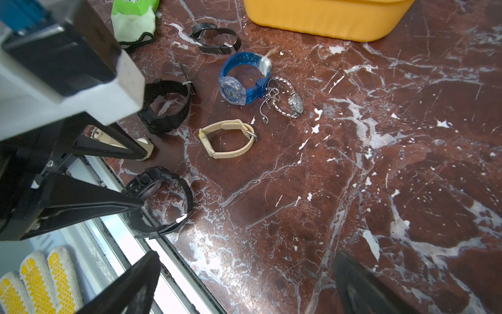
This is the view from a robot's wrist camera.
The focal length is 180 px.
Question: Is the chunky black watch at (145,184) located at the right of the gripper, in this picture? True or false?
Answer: False.

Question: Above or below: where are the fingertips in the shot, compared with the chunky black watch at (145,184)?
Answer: The fingertips appear below the chunky black watch at (145,184) in the shot.

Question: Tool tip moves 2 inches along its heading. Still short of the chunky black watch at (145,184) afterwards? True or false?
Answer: True.

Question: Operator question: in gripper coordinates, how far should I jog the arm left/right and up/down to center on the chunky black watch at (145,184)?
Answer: To center the chunky black watch at (145,184) on the tool axis, the gripper moves 4.3 inches to the left and 0.8 inches down.

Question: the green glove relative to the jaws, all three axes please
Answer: Estimate: 8.5 inches to the left, 6.6 inches up and 13.7 inches forward.

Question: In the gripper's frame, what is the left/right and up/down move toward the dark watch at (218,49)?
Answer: The in-plane displacement from the gripper axis to the dark watch at (218,49) amounts to 1.7 inches to the left and 4.2 inches up.

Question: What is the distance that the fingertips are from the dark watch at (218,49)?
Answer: Around 10.9 inches, I'd say.

